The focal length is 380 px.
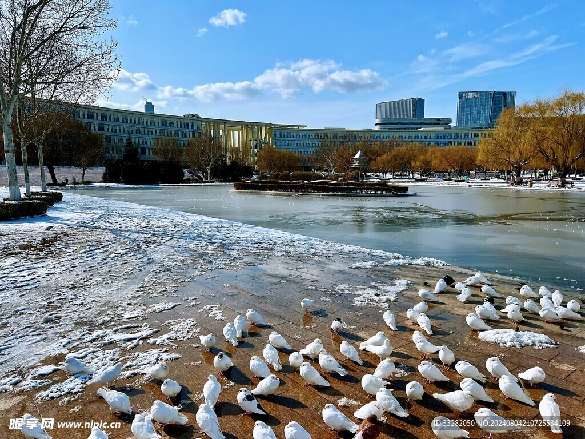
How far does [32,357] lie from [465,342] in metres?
4.66

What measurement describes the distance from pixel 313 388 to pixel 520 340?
253cm

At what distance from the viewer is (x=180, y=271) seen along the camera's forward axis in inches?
287

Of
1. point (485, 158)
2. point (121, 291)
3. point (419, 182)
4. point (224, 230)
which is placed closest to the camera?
point (121, 291)

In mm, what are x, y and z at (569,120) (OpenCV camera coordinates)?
(32898, -11781, 45156)

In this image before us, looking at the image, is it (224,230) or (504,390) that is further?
(224,230)

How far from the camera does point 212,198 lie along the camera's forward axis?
29.8m

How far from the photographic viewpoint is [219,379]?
3.52 meters

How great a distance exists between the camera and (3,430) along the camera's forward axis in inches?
111

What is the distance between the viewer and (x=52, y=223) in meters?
13.3

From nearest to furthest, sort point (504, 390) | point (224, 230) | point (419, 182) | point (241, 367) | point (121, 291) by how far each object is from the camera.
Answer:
point (504, 390) < point (241, 367) < point (121, 291) < point (224, 230) < point (419, 182)

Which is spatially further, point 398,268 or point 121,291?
point 398,268

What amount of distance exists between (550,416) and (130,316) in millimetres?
4624

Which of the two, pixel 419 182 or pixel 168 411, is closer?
pixel 168 411

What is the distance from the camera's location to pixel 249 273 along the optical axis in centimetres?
718

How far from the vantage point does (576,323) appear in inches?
188

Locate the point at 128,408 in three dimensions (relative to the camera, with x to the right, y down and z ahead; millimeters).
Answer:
(-1289, 1482, 2982)

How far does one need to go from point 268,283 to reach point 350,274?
60.9 inches

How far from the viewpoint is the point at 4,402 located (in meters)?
3.17

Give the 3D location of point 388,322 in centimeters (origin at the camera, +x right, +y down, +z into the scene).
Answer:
(117, 125, 465)

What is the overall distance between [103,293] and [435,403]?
498cm

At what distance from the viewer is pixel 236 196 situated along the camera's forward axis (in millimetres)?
32656

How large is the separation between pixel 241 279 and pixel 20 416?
3.99m
